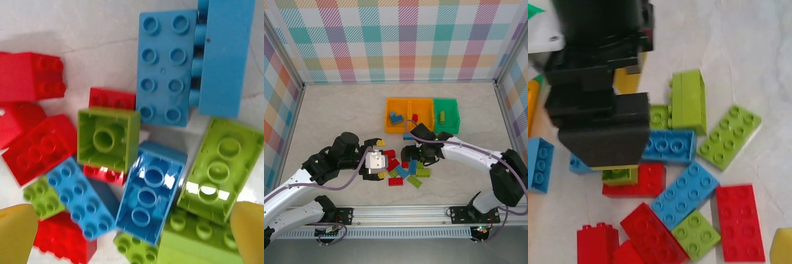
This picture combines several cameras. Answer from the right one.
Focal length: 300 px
Q1. How far left/right must the TCP travel to sit in line with the blue brick at (x=537, y=164)?
A. 0.098 m to the right
B. 0.098 m to the left
A1. B.

Q2. how far do the fingers have to go forward to get to the blue brick at (x=537, y=164)
A. 0.408 m
B. 0.237 m
A2. B.

